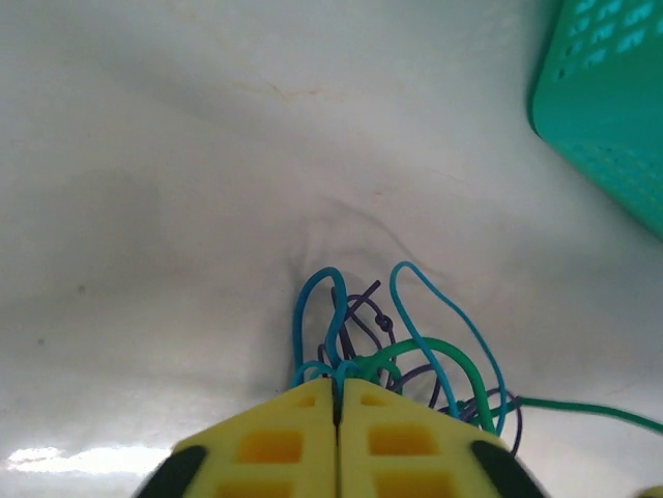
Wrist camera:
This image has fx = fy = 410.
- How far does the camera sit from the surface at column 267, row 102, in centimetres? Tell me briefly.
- Roughly 12.8 cm from the viewpoint.
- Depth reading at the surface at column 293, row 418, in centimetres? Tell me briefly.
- Looks like 7.3 cm.
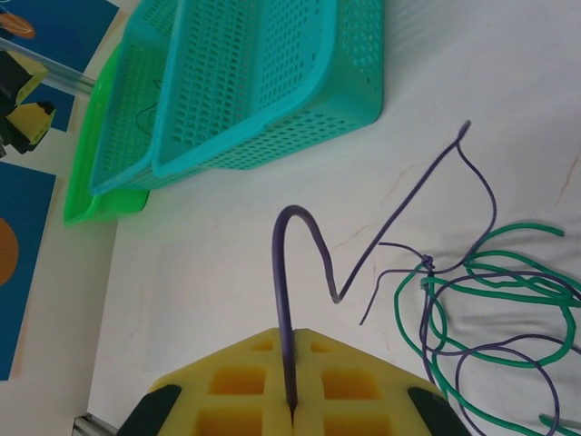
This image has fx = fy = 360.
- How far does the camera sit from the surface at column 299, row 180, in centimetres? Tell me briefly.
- Roughly 36.2 cm from the viewpoint.
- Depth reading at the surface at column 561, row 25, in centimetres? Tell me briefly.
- Looks like 21.3 cm.
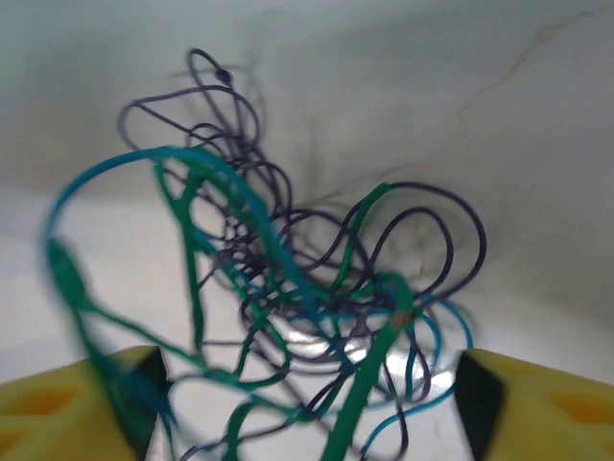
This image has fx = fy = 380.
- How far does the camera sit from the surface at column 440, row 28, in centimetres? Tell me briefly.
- Roughly 11.4 cm from the viewpoint.
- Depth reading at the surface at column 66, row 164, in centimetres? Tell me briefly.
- Looks like 22.7 cm.
